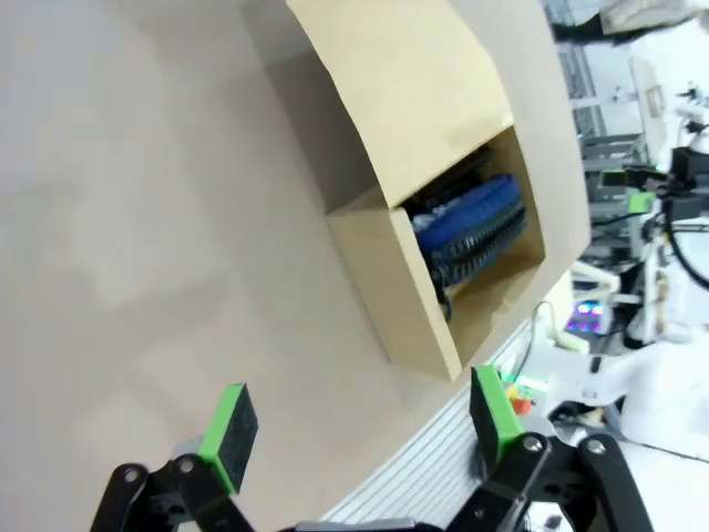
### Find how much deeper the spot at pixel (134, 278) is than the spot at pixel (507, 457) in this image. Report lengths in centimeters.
It's 16.2 cm farther away.

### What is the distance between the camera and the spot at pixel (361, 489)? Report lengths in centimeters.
It's about 60.9 cm away.

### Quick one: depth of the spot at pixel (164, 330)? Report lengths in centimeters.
Somewhere near 27.4 cm.

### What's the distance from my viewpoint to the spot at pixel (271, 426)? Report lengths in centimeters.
I'd estimate 33.8 cm.

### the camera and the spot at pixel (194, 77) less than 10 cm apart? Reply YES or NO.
NO

